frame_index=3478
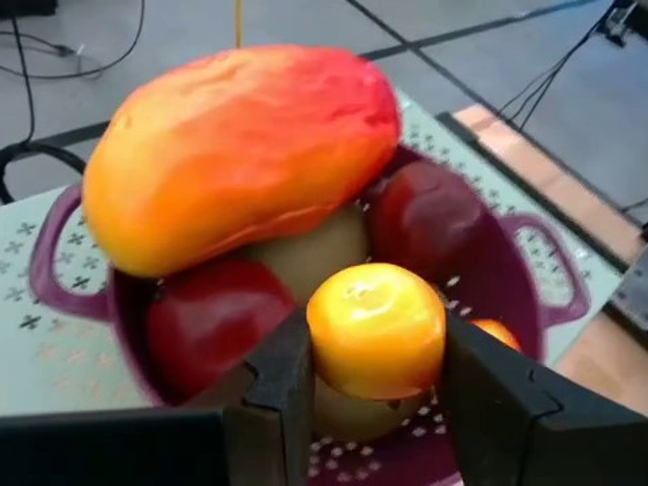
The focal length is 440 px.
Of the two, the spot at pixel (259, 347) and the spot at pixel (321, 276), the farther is the spot at pixel (321, 276).
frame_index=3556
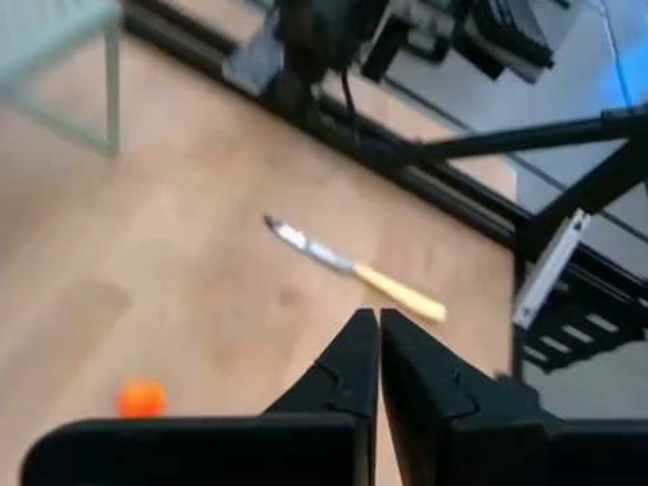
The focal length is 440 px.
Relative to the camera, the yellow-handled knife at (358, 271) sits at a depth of 459 millimeters.
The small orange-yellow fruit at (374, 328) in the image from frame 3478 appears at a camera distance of 86 millimeters.
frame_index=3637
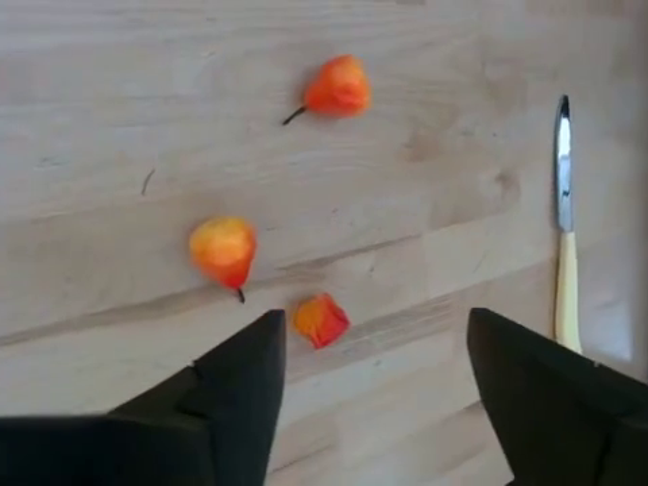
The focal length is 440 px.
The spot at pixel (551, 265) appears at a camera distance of 356 millimeters.
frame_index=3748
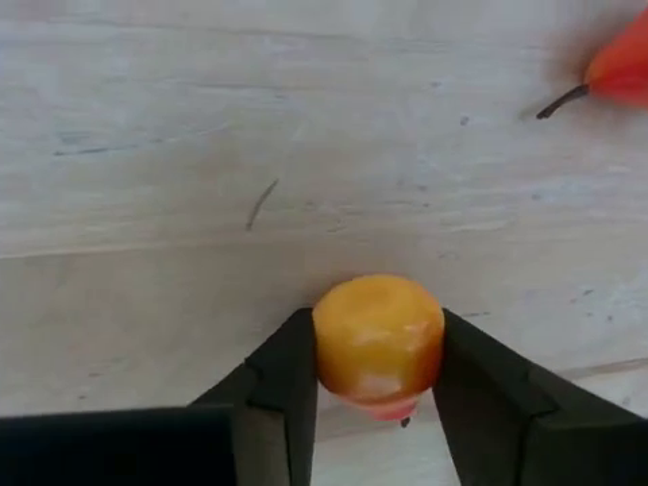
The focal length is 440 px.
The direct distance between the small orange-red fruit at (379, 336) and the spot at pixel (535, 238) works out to 60 millimeters.
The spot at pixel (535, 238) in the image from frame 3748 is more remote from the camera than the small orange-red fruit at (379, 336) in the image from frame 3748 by 31 millimeters.
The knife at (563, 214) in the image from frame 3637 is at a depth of 349 millimeters.
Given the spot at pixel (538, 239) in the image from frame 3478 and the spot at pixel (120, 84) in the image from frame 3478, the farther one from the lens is the spot at pixel (120, 84) in the image from frame 3478.
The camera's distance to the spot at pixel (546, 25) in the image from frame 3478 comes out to 3204 millimeters.
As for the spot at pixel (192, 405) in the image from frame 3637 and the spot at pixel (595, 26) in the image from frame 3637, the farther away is the spot at pixel (595, 26) in the image from frame 3637.
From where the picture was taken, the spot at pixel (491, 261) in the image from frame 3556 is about 560 millimeters away.
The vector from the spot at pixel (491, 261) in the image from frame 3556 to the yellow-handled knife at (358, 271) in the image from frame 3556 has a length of 208 millimeters.
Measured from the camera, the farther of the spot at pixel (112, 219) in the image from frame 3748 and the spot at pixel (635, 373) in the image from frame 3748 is the spot at pixel (635, 373) in the image from frame 3748.
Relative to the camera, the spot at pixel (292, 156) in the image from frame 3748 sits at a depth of 101 millimeters.
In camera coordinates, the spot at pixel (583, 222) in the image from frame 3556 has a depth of 512 millimeters.
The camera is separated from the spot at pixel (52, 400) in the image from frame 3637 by 198 millimeters.
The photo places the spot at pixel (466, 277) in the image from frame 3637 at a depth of 311 millimeters.
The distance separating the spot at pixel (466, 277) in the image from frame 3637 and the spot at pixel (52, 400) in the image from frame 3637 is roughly 256 millimeters.
